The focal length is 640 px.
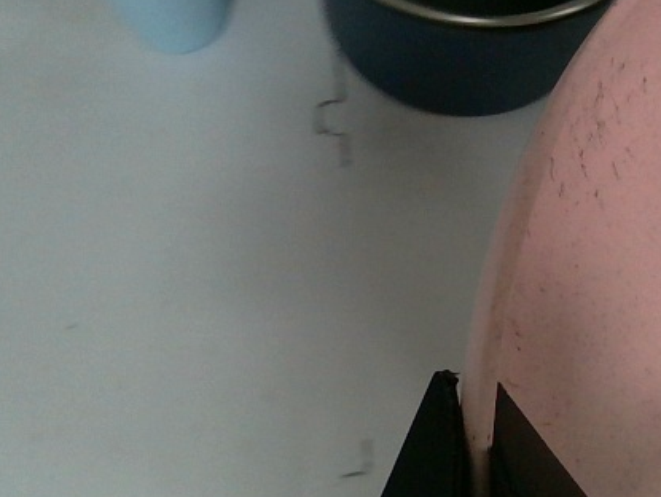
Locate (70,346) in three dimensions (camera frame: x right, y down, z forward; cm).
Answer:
(-12.4, 4.7, 31.7)

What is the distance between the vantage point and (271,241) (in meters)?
0.327

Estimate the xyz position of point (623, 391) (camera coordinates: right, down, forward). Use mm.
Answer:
(59, 29, 122)

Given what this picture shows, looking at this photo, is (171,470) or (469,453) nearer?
(469,453)

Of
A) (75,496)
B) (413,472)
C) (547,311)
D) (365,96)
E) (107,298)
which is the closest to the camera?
(413,472)

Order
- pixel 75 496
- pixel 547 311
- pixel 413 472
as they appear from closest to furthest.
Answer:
pixel 413 472
pixel 547 311
pixel 75 496

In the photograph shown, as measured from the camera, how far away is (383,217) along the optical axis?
327mm

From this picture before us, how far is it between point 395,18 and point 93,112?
0.588ft

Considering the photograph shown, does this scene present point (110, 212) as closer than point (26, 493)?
No

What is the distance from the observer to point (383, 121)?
1.130 ft

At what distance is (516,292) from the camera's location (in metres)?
0.112

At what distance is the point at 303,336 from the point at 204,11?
0.572 ft

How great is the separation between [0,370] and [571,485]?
1.004 ft

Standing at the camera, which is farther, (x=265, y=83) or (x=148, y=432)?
(x=265, y=83)

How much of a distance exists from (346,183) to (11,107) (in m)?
0.187

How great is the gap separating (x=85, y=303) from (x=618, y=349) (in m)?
0.268

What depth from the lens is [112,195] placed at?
1.118 ft

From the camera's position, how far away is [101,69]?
364 mm

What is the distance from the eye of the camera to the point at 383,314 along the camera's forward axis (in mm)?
310

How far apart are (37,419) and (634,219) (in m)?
0.281

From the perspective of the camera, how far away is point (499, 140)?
0.336 meters

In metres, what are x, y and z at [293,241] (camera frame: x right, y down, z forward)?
(-0.018, -0.004, 0.326)

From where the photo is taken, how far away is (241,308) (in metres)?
0.317
